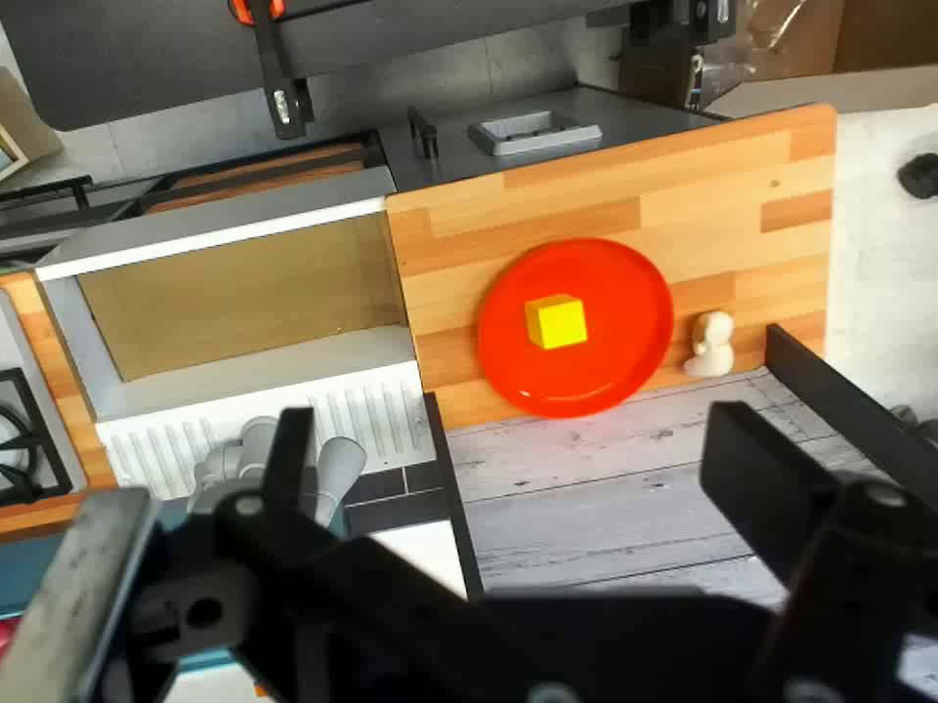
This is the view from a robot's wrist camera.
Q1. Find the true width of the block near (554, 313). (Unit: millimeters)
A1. 53 mm.

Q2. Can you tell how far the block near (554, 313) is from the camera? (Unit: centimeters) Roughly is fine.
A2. 67 cm.

